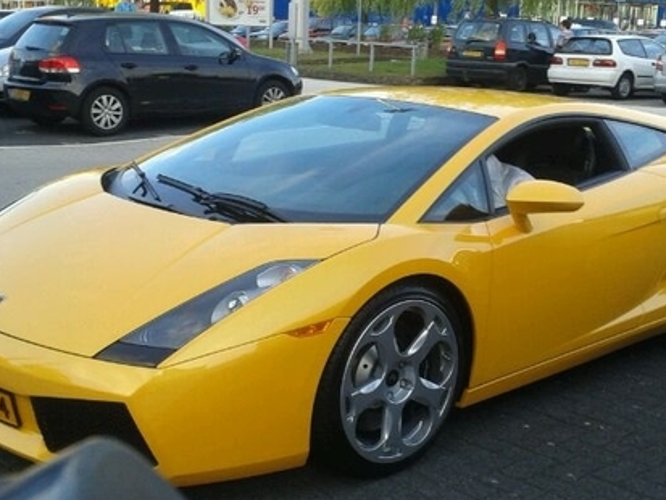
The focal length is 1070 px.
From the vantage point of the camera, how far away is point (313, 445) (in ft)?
11.6

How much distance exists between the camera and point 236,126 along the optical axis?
4925 mm

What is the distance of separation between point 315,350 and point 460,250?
29.8 inches

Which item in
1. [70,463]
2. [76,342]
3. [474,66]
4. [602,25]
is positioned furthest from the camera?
[602,25]

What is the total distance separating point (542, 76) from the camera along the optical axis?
2451 cm

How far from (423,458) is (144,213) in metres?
1.36

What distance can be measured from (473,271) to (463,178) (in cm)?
42

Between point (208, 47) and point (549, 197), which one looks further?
point (208, 47)

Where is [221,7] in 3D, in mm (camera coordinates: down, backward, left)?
(-5913, -26107, 2707)

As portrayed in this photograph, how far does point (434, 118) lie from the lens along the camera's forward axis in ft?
14.7

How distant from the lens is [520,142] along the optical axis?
4.43 m

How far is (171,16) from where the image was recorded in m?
14.4

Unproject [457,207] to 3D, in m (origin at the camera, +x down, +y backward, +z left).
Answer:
(-0.16, -4.01, -0.47)

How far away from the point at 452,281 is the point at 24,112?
11.1m

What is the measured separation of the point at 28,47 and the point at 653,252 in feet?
35.6

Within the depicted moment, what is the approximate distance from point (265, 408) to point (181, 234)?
30.4 inches

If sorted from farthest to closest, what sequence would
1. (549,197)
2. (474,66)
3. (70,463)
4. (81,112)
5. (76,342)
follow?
(474,66) > (81,112) > (549,197) > (76,342) > (70,463)

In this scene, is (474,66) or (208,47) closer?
(208,47)

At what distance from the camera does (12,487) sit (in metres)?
1.10

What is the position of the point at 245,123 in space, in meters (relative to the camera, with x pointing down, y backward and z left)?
(-0.58, -4.94, 0.40)

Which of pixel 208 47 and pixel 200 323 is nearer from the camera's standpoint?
pixel 200 323

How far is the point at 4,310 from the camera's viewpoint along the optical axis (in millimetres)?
3517

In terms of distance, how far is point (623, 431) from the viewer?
4.17 m
